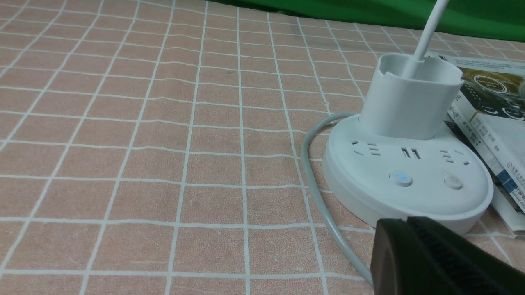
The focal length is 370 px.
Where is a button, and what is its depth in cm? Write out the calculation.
Location: (400, 177)
Edge pixels: (391, 173), (410, 183)
Span in the image = sqrt((410 - 391)^2 + (183 - 173)^2) = 21 px
Real span: about 1.5 cm
Depth = focal length * real span / span in the image = 370 * 1.5 / 21 = 26.4 cm
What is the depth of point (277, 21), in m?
0.602
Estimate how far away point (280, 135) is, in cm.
36.4
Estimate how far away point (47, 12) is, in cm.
52.8
